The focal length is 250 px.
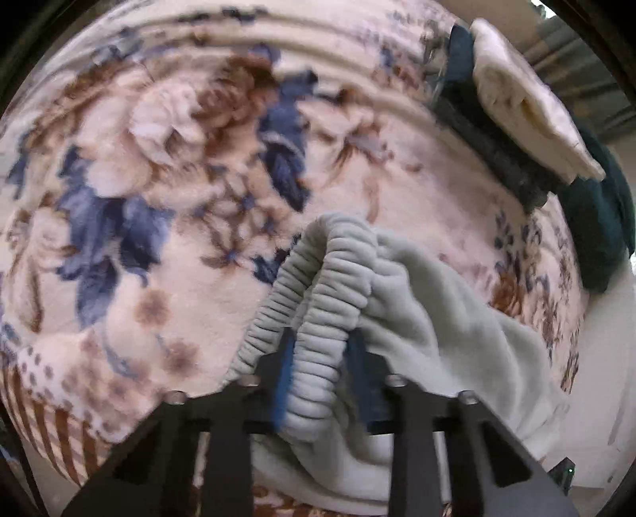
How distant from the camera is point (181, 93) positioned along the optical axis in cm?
15.2

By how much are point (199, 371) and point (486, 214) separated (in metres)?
0.36

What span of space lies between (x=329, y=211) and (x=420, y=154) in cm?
14.0

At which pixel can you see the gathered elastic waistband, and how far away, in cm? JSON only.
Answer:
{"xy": [318, 318], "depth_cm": 11.1}

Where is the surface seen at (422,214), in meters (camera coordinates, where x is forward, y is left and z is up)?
(0.221, -0.099, 0.054)

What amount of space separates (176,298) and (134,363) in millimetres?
56

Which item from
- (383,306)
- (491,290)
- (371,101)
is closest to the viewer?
(383,306)

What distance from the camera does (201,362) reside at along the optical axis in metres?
0.14

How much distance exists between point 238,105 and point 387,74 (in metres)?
0.21

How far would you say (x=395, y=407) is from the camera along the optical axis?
2.71 inches

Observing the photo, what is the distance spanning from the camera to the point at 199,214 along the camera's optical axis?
0.497 feet

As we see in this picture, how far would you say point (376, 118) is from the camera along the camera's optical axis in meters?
0.22

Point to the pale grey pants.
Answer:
[417, 302]

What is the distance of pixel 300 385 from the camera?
101 millimetres

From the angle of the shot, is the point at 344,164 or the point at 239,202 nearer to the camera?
the point at 239,202

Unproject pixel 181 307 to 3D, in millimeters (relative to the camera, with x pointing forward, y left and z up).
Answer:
(138, 91, -24)

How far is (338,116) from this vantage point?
0.20 metres

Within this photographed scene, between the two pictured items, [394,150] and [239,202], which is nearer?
[239,202]

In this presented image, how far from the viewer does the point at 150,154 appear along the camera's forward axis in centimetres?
14.1
